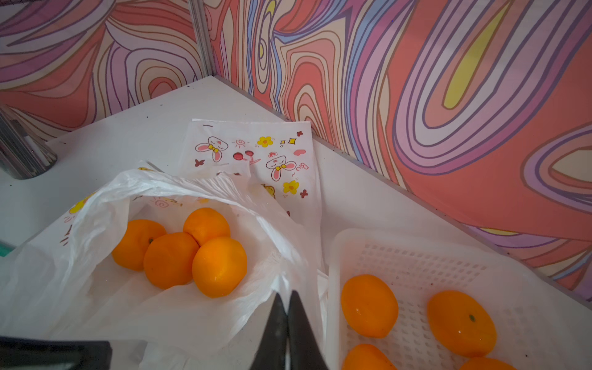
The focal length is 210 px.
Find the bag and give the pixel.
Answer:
(179,317)

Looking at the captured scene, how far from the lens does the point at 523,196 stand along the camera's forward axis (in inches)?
14.40

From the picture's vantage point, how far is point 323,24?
454mm

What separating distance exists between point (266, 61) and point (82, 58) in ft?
1.592

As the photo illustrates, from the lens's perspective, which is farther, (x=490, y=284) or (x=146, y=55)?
(x=146, y=55)

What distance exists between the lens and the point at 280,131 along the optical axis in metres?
0.571

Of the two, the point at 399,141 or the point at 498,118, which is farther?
the point at 399,141

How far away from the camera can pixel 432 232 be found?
0.421 meters

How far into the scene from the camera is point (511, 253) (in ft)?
1.382

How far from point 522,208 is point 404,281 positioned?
0.263 metres

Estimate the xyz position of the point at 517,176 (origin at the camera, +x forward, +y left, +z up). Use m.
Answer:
(0.359, -0.403, 0.013)

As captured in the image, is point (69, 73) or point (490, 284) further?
point (69, 73)

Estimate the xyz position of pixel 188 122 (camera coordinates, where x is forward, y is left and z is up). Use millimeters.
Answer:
(595, 279, 165)

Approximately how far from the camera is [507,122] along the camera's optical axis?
33.5cm

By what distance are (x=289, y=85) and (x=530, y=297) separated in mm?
604

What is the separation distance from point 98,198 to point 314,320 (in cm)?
18.6

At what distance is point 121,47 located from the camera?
593 millimetres

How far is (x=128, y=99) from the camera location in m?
0.669
